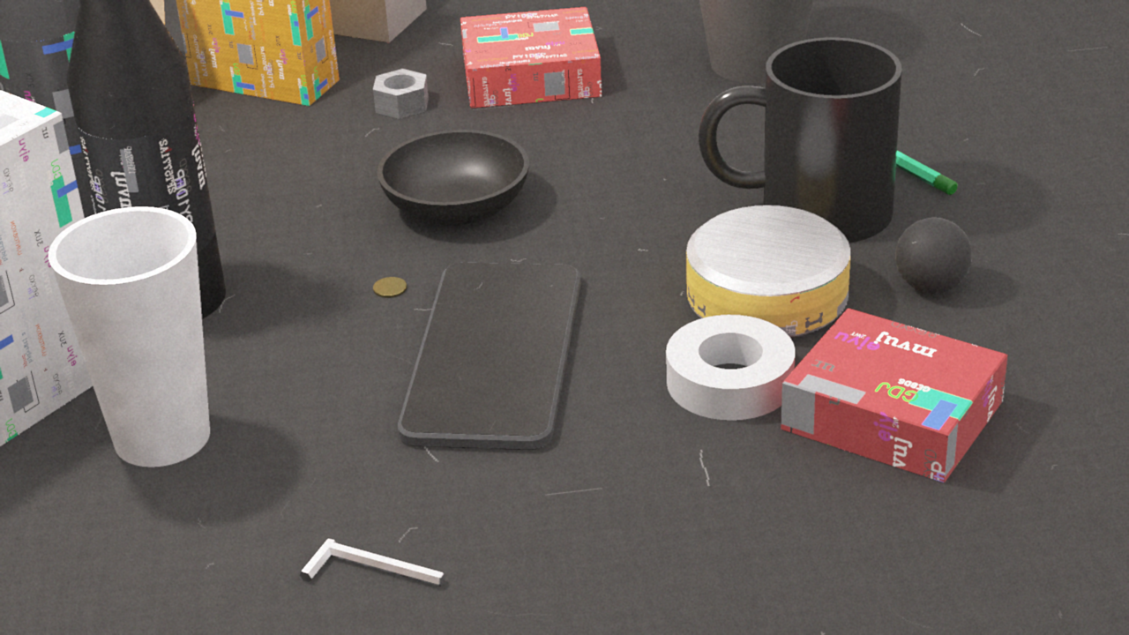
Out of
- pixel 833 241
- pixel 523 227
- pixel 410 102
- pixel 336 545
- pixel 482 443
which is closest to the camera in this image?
pixel 336 545

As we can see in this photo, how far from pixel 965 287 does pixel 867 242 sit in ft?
0.22

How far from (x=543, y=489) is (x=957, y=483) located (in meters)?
0.19

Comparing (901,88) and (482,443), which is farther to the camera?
(901,88)

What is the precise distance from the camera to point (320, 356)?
975 mm

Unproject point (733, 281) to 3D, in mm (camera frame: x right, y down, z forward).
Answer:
(86, -18, 954)

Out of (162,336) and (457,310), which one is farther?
(457,310)

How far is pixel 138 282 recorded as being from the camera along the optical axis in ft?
2.74

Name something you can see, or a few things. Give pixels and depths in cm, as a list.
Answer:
- mug [821,133]: 100.5 cm
- hex key [369,562]: 83.4 cm

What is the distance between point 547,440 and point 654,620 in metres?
0.13

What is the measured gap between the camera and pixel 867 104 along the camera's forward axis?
3.272 feet

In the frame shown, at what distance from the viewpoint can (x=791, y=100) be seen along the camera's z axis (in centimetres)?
100.4

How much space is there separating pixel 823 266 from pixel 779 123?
0.330 ft

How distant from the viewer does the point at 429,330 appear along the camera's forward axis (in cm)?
97.6

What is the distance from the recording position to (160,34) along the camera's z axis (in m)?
0.93

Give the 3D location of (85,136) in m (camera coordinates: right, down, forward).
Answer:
(-0.241, -0.091, 0.947)

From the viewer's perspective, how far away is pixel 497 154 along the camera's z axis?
3.638ft

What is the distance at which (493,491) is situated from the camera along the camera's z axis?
87.7 cm
